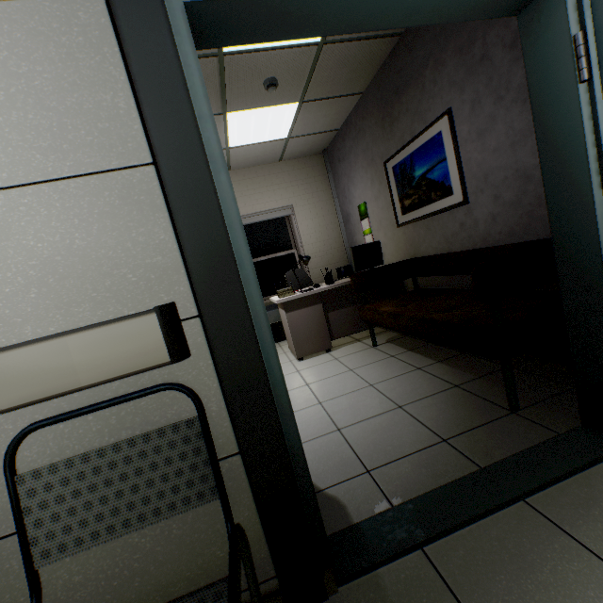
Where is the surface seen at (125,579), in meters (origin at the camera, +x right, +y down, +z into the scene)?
(-0.57, 0.91, 0.98)

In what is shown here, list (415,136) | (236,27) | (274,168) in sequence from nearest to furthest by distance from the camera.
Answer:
(236,27)
(415,136)
(274,168)

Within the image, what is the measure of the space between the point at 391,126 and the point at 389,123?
0.18 ft

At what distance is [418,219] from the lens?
3658mm

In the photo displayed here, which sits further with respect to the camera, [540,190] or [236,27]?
[540,190]

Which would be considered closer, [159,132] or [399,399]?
[159,132]

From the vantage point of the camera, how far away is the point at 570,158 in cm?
133

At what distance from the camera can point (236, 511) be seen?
104 centimetres

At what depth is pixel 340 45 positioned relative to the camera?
122 inches

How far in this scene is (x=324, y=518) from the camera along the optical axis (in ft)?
4.79

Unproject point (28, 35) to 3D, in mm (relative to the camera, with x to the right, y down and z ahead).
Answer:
(-764, -745, 844)

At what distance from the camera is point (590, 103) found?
4.06ft

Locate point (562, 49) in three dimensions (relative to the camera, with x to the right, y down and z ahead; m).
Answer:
(1.08, -1.05, 1.25)

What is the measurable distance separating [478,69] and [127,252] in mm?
3049

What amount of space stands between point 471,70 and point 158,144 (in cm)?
286

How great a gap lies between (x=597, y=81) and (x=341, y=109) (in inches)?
150

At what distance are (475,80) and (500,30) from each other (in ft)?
1.09

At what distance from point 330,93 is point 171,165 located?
12.7 feet

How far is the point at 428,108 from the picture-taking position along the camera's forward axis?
3086 millimetres

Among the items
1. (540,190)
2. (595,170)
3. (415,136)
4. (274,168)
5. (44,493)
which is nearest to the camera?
(44,493)

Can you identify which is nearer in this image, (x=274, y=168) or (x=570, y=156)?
(x=570, y=156)

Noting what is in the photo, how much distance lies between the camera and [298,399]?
2.85 m

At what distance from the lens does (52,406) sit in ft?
2.98
